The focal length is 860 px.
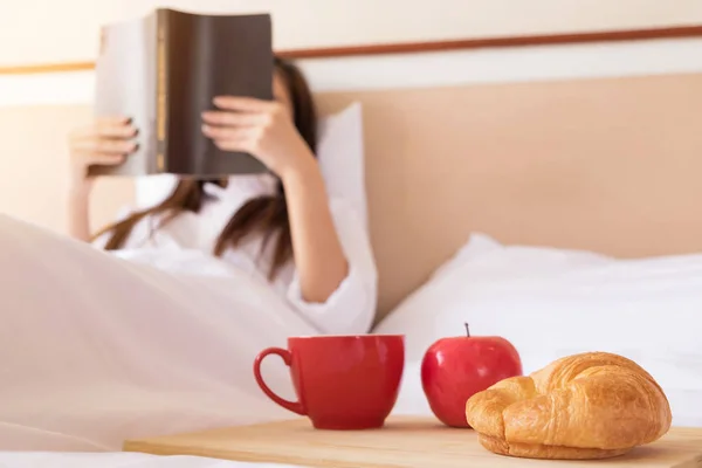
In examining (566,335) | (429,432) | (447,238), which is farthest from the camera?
(447,238)

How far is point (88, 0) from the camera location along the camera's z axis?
5.58 feet

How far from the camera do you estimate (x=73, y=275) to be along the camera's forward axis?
2.48ft

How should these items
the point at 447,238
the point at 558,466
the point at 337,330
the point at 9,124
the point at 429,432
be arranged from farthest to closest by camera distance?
the point at 9,124 > the point at 447,238 > the point at 337,330 > the point at 429,432 > the point at 558,466

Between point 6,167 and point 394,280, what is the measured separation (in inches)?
31.5

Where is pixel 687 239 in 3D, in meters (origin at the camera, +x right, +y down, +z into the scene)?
(0.51, 0.01, 1.30)

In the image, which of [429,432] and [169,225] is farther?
[169,225]

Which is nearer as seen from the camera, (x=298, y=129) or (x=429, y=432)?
(x=429, y=432)

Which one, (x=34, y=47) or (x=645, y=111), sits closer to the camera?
(x=645, y=111)

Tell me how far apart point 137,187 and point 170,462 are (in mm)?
1136

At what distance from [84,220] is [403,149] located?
1.82 feet

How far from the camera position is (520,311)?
1072mm

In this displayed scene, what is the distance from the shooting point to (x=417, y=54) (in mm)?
1461

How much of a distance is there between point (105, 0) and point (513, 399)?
1419 millimetres

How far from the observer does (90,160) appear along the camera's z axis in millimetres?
1298

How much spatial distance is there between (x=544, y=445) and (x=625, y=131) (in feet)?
3.12

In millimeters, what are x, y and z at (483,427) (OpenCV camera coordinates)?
(79, 115, 512)

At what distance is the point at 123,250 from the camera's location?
1.30 metres

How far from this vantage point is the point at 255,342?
940 millimetres

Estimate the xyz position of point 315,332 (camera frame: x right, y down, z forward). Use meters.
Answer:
(-0.05, 0.13, 1.15)

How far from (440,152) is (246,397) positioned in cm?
71

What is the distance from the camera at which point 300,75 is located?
1.47m

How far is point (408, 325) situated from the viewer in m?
1.17
